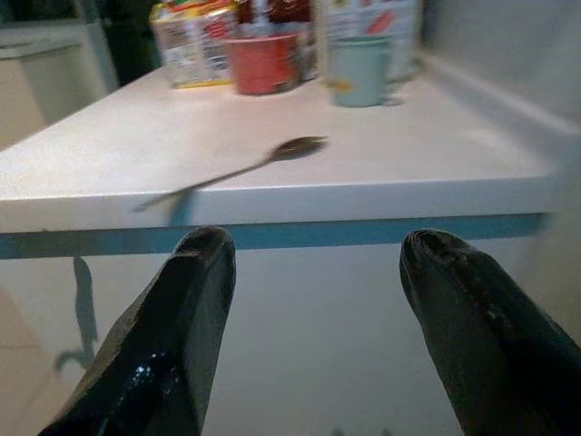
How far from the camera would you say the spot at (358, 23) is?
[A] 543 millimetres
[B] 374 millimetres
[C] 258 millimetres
[A]
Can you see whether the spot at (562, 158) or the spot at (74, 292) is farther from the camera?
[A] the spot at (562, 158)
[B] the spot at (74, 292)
[B]
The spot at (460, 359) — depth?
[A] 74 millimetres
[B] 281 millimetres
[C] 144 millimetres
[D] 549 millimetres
[A]
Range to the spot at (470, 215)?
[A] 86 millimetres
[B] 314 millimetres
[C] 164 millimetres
[B]
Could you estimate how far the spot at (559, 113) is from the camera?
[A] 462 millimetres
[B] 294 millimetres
[B]
